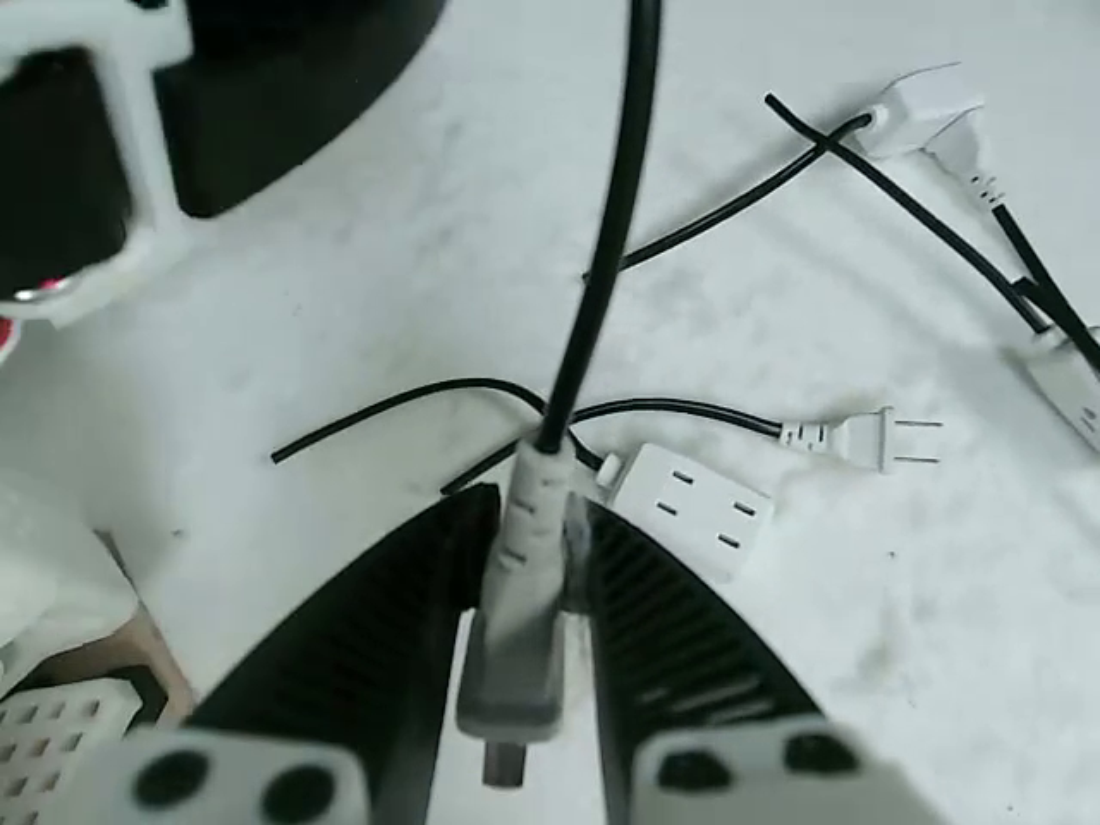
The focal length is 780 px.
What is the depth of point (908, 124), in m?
0.303
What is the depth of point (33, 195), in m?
0.100
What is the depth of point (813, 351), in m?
0.299
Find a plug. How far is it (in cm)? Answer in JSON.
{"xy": [868, 439], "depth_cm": 27.3}
